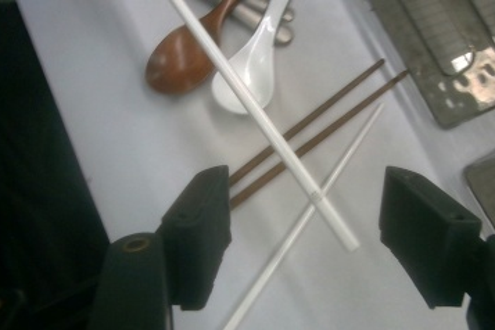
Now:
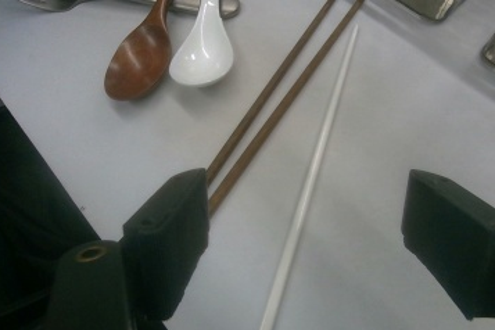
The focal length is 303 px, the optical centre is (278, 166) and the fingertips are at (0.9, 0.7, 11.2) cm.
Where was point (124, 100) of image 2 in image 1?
[159, 92]
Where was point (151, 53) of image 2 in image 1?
[198, 55]
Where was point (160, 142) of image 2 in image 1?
[180, 143]
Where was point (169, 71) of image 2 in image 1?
[211, 85]
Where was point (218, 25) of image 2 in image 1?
[268, 54]
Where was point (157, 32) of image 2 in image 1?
[211, 33]
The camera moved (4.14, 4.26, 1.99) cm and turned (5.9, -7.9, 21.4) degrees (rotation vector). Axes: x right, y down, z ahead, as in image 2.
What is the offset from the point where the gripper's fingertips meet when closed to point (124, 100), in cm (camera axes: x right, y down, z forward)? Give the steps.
In image 1: (159, 92)
Lens distortion: small
Without the rotation = (159, 92) rotated by (-5.9, 7.9, -21.4) degrees = (193, 164)
Parallax in x = 193 - 124 = 69 px
Pixels from centre = 193 - 278 = -85 px
Depth = (focal length * move right - pixels from centre * move ahead) / parallax = (303 * 4.14 - (-85) * 1.99) / 69 = (1254.42 - (-169.15)) / 69 = 1423.57 / 69 = 20.6 cm
Right of the camera = (x - centre x) * depth / focal length = (124 - 278) * 20.6 / 303 = -10.5 cm
Down from the camera = (y - centre y) * depth / focal length = (100 - 166) * 20.6 / 303 = -4.5 cm
Offset = (right, down, depth) - fingertips = (-10.5, -4.5, 20.6) - (0.9, 0.7, 11.2) = (-11.4, -5.2, 9.4) cm
Between the fingers? no
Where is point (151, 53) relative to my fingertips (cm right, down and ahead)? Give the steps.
In image 1: (198, 55)
Lens distortion: small
Without the rotation = (198, 55) rotated by (-5.9, 7.9, -21.4) degrees = (215, 118)
Parallax in y = 118 - 53 = 65 px
Pixels from centre = 118 - 166 = -48 px
Depth = (focal length * move down - pixels from centre * move ahead) / parallax = (303 * 4.26 - (-48) * 1.99) / 65 = (1290.78 - (-95.52)) / 65 = 1386.3 / 65 = 21.3 cm
Right of the camera = (x - centre x) * depth / focal length = (151 - 278) * 21.3 / 303 = -8.9 cm
Down from the camera = (y - centre y) * depth / focal length = (53 - 166) * 21.3 / 303 = -7.9 cm
Offset = (right, down, depth) - fingertips = (-8.9, -7.9, 21.3) - (0.9, 0.7, 11.2) = (-9.8, -8.6, 10.1) cm
Between the fingers? no
